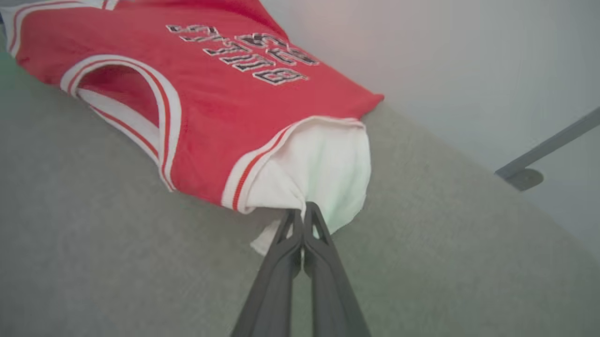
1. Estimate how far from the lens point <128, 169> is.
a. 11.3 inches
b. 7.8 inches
b
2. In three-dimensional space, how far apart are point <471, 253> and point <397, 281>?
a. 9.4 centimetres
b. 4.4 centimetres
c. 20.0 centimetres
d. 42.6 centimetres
a
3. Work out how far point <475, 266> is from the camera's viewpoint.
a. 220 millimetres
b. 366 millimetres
a
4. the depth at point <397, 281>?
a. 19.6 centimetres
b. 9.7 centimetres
a
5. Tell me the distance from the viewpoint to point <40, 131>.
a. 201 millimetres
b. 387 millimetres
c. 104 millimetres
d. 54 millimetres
a
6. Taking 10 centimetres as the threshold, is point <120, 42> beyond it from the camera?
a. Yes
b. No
a
